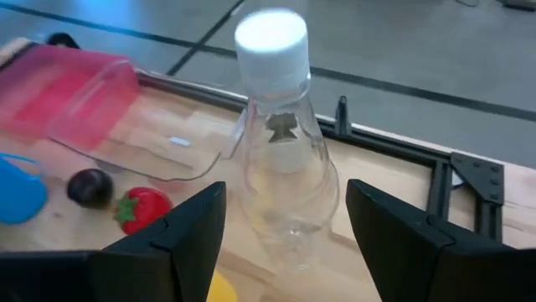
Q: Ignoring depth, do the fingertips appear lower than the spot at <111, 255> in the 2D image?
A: no
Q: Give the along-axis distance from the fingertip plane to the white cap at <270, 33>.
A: 21mm
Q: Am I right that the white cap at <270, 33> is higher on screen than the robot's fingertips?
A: yes
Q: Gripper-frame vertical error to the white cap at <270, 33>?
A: up by 61mm
